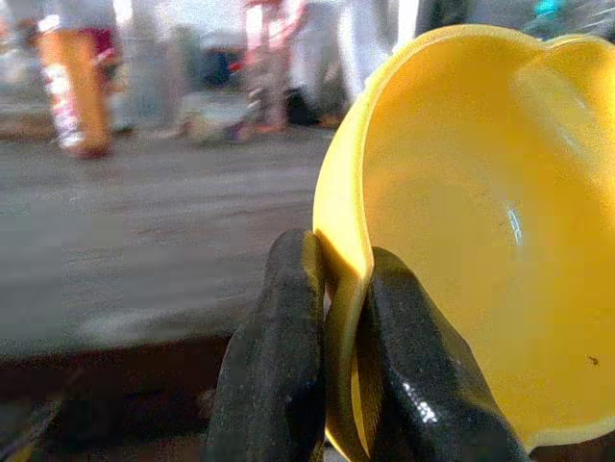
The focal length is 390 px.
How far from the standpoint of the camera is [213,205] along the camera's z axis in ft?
1.277

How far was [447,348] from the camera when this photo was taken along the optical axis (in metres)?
0.061

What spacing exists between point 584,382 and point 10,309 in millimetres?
294

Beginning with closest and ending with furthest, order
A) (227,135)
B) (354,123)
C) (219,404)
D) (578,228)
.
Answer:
(219,404), (354,123), (578,228), (227,135)

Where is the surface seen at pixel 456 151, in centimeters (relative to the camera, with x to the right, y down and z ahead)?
(5.7, -3.0, 15.2)

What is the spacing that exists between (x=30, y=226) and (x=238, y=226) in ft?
0.585

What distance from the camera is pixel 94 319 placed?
0.231 meters

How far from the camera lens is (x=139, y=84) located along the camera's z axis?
0.609 m

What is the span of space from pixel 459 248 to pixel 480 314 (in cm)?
2.7

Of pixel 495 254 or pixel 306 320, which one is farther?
pixel 495 254

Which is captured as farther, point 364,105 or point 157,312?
point 157,312

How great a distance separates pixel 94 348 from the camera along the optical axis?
22.9 cm

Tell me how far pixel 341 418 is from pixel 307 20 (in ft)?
2.816

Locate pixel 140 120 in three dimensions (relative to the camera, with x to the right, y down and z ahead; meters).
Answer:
(-0.278, -0.173, 0.630)

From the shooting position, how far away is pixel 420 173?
0.489 feet

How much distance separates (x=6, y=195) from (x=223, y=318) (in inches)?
12.12

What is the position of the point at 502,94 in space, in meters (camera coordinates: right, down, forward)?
(0.069, -0.048, 0.141)

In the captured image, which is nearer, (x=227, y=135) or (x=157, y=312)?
(x=157, y=312)

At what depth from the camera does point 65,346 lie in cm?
22.5

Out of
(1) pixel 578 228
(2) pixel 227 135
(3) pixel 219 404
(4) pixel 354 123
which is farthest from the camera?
(2) pixel 227 135

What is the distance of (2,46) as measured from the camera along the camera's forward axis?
2.089 feet

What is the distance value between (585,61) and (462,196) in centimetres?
5.9

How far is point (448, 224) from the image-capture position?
5.99 inches
